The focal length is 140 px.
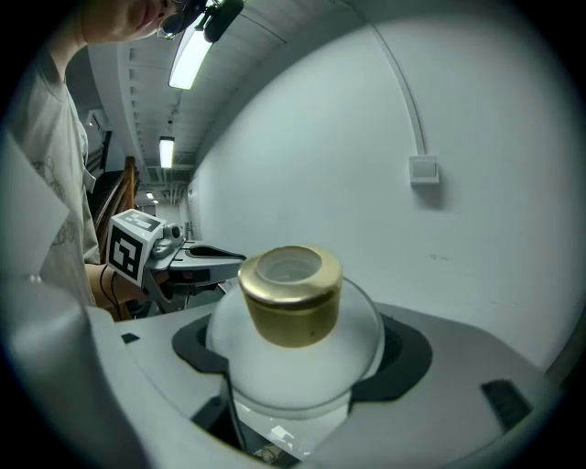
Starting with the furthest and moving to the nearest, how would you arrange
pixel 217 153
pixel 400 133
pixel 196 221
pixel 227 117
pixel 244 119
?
1. pixel 196 221
2. pixel 217 153
3. pixel 227 117
4. pixel 244 119
5. pixel 400 133

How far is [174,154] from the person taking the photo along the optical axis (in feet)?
6.793

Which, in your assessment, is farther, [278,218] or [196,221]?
[196,221]

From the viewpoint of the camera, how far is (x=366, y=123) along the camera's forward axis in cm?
38.8

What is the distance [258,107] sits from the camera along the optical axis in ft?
2.593

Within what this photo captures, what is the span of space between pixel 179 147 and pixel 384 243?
3375mm

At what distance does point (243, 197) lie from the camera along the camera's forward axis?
1.051 m

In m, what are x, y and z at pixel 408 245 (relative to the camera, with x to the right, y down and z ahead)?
(0.367, 0.040, 0.368)

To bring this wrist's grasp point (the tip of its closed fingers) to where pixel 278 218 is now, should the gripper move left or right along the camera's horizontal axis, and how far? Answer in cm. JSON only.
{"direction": "left", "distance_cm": 7.9}

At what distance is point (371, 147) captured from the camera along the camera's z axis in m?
0.400

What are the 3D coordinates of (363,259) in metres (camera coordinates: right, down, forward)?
(0.262, 0.102, 0.481)

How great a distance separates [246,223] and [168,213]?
19.008 ft

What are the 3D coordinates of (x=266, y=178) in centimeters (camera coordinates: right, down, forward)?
(-16.7, -33.6, 81.4)

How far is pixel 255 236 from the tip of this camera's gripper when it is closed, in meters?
0.930

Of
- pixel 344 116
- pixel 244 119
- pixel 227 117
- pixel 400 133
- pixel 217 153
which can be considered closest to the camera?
pixel 400 133

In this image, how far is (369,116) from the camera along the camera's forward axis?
0.375 m

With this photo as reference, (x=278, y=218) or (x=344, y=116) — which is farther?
(x=278, y=218)

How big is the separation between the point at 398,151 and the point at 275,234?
71.4cm

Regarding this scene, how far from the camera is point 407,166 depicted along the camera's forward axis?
1.097 ft

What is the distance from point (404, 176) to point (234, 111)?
60.85 inches

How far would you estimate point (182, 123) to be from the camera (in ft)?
4.375

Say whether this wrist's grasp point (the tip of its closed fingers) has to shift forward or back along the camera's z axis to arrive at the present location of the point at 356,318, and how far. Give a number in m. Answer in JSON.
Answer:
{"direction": "back", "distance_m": 0.034}

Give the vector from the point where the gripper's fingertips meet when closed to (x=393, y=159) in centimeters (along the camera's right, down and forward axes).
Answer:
(32.7, -28.8, 25.4)

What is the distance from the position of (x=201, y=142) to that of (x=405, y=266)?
10.295 ft

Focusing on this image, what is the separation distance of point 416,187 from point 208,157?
90.76 inches

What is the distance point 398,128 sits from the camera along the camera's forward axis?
322 mm

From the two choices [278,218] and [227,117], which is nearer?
[278,218]
